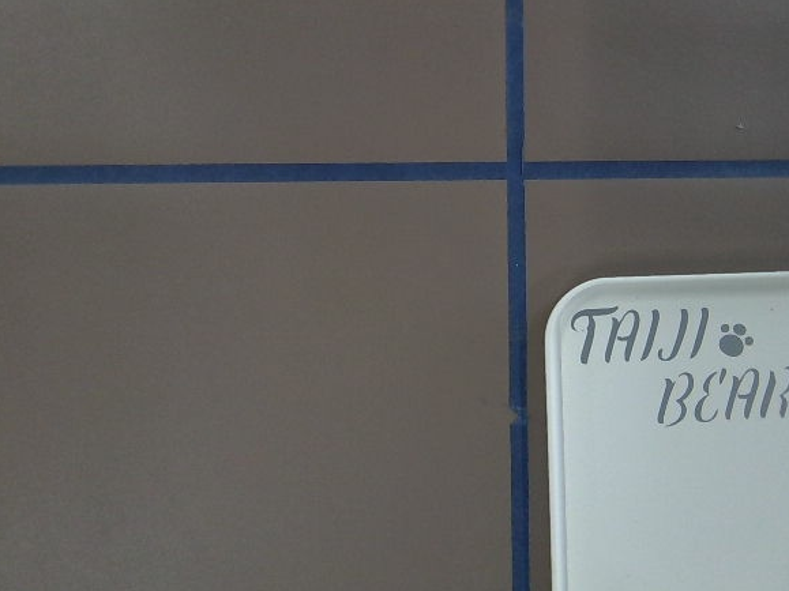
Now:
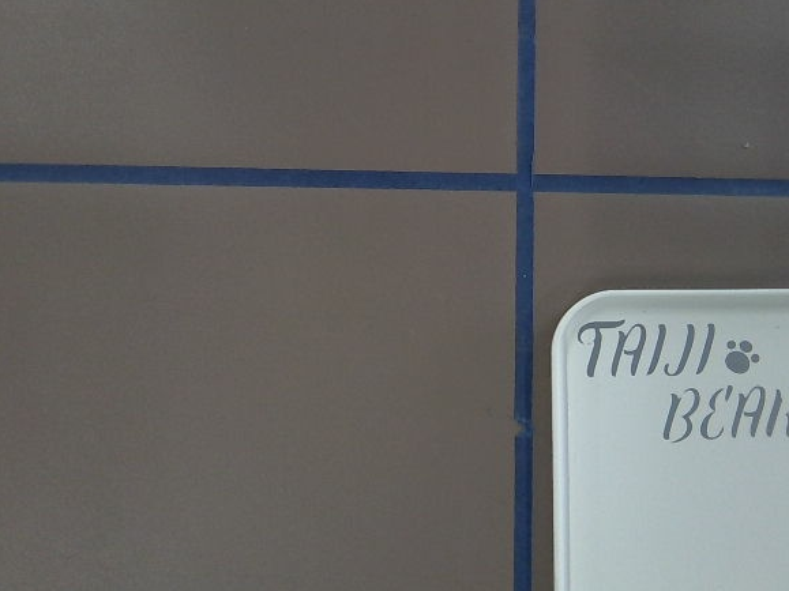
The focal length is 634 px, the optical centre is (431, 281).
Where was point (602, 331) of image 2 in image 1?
[596, 318]
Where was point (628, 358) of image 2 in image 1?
[622, 344]
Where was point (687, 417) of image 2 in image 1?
[681, 401]
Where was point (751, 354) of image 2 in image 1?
[745, 337]
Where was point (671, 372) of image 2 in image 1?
[664, 357]
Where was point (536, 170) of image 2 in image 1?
[526, 158]
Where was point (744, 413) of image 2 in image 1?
[738, 395]
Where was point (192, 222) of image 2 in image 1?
[181, 220]
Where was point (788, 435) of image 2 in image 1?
[782, 416]
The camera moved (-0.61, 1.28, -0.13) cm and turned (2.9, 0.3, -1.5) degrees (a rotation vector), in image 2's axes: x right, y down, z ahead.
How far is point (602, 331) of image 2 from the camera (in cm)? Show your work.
In image 1: (596, 318)
Lens distortion: small
With the camera's turn undone = (596, 318) rotated by (-2.9, -0.3, 1.5) degrees = (592, 355)
Parallax in y = 355 - 331 = 24 px
Pixels from centre = 355 - 281 = 74 px
Depth = (focal length * move down - pixels from centre * move ahead) / parallax = (634 * 1.28 - 74 * (-0.13)) / 24 = (811.52 - (-9.62)) / 24 = 821.14 / 24 = 34.2 cm
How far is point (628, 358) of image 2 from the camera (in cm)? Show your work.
In image 1: (622, 344)
Lens distortion: small
With the camera's turn undone = (622, 344) rotated by (-2.9, -0.3, 1.5) degrees = (617, 381)
Parallax in y = 381 - 358 = 23 px
Pixels from centre = 381 - 281 = 100 px
Depth = (focal length * move down - pixels from centre * move ahead) / parallax = (634 * 1.28 - 100 * (-0.13)) / 23 = (811.52 - (-13)) / 23 = 824.52 / 23 = 35.8 cm
